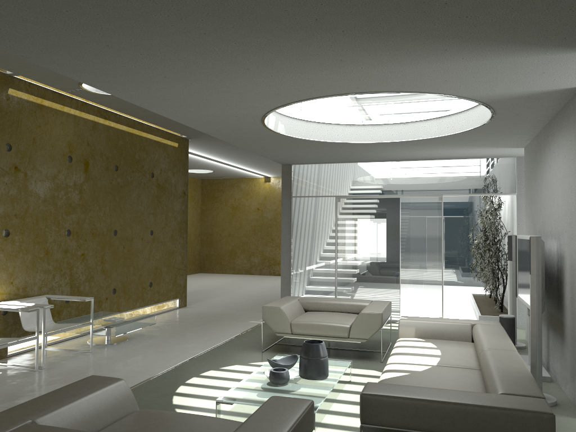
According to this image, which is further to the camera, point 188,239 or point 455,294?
point 188,239

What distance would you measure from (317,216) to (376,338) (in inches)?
102

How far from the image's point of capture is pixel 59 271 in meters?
6.58

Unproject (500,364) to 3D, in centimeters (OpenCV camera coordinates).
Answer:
(148, 103, 347)

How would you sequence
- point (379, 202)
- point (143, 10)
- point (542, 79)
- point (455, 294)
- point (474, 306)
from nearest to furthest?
point (143, 10) → point (542, 79) → point (379, 202) → point (474, 306) → point (455, 294)

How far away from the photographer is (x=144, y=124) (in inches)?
332

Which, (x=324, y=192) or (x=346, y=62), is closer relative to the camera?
(x=346, y=62)

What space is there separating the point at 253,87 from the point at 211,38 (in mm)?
1078

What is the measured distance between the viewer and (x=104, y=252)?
7.45 m

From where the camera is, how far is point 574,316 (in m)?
4.35

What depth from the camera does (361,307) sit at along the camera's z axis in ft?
21.4

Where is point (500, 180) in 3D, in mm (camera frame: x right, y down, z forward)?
(3385, -559, 7931)

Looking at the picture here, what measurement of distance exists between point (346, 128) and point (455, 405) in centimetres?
455

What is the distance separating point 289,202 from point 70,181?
12.2ft

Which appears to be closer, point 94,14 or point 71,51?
point 94,14

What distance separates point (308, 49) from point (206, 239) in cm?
1448

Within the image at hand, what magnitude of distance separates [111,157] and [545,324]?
630 centimetres

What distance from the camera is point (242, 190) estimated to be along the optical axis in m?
17.0

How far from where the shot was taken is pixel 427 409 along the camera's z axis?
2.75 m

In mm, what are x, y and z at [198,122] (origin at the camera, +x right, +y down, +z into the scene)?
(-1003, -1041, 5578)

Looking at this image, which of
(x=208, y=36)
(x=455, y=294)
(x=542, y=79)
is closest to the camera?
(x=208, y=36)

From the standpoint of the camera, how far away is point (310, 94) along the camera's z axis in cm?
439

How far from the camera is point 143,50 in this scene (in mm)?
3341
